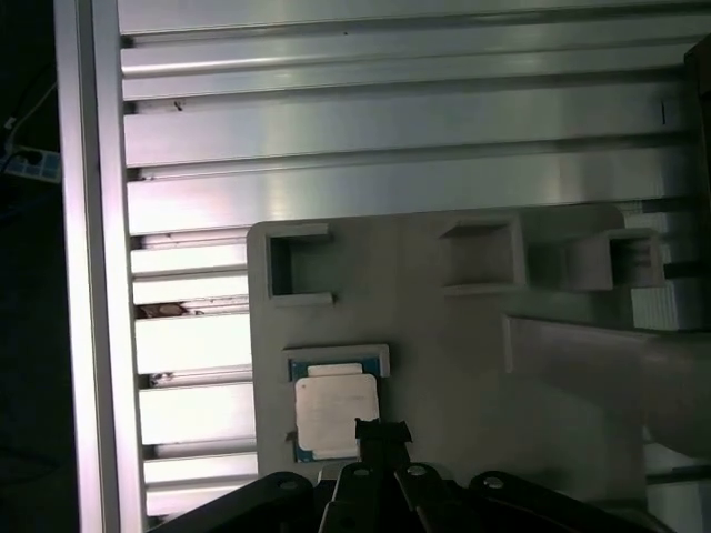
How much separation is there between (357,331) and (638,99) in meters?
0.22

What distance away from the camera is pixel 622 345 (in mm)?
135

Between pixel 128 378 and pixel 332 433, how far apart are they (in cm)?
12.1

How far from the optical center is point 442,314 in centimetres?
24.7

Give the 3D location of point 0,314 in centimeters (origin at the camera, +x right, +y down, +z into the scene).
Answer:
(-84.9, 10.3, 103.8)

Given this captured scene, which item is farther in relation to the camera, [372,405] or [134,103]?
[134,103]

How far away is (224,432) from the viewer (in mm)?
248

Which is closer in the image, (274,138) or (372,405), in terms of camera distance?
(372,405)

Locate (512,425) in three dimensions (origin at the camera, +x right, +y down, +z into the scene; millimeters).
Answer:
(89, 87, 246)

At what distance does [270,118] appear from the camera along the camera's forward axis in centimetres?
25.6

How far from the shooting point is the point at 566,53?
0.860 ft

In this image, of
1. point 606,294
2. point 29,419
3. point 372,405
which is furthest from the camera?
point 29,419

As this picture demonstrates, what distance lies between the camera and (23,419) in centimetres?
103.6

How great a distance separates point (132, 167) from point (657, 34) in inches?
12.75

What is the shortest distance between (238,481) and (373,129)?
0.22 meters

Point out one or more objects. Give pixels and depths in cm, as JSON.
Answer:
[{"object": "cpu", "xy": [336, 413], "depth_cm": 22.9}]

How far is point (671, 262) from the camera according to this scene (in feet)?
0.85

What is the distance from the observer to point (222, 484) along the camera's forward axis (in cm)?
24.8
